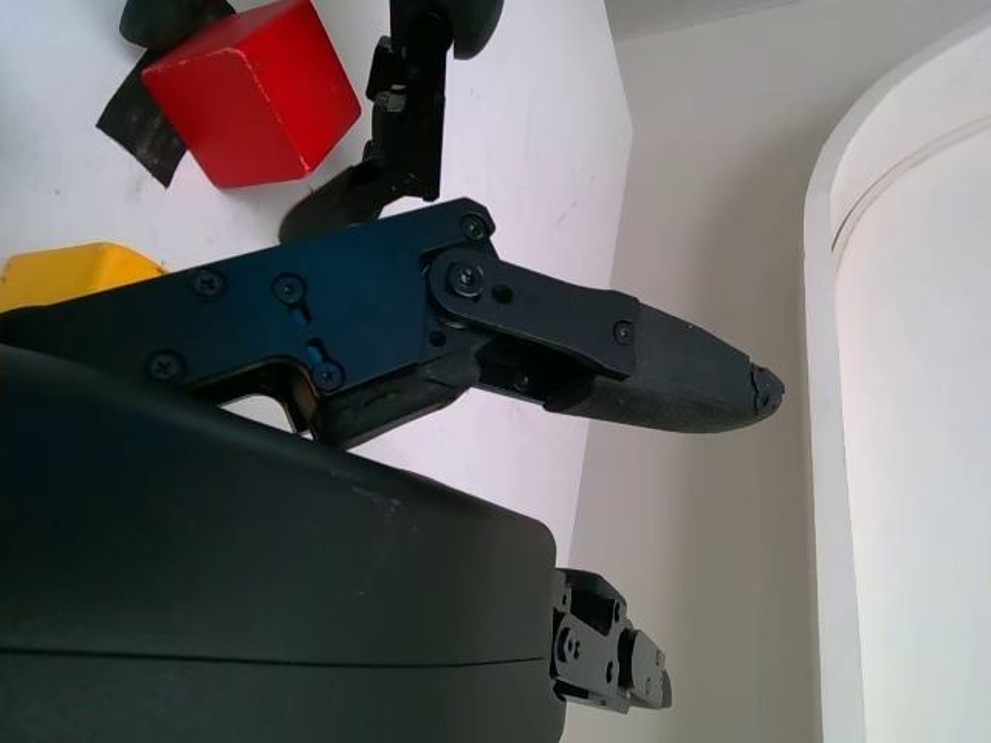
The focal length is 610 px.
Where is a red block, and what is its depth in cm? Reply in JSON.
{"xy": [256, 93], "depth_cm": 20.2}
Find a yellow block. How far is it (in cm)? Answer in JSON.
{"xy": [47, 277], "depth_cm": 16.5}
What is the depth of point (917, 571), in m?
0.667
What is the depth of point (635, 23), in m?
1.097
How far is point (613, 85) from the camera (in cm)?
82.4
